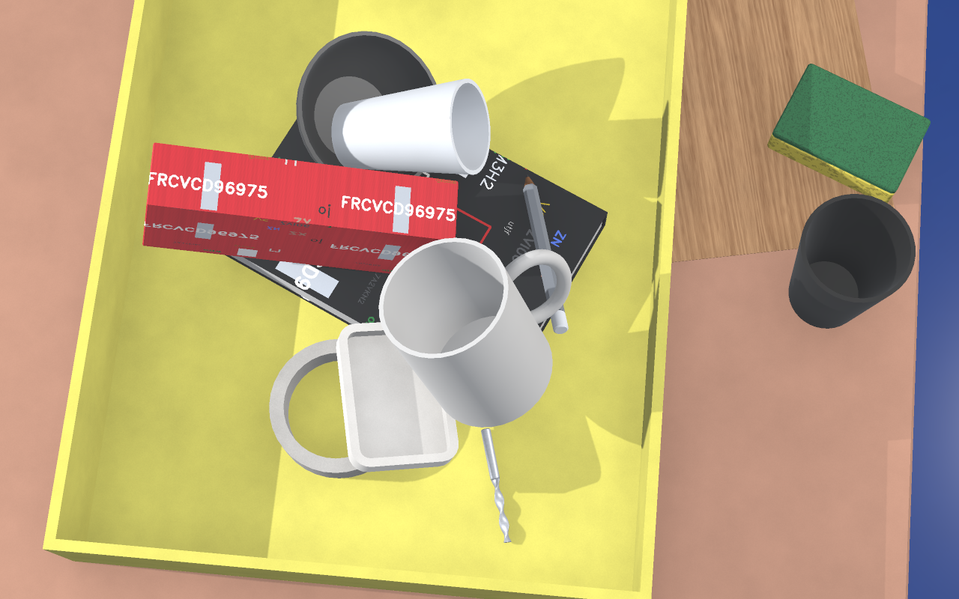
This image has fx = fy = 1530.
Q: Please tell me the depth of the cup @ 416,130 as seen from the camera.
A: about 103.4 centimeters
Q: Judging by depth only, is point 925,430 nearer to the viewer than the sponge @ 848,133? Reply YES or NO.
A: NO
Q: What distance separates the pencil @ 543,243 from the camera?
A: about 106.8 centimeters
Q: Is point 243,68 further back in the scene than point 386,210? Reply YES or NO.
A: YES
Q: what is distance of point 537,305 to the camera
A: about 108.6 centimeters
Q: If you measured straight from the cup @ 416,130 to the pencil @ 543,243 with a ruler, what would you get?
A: about 12.1 centimeters
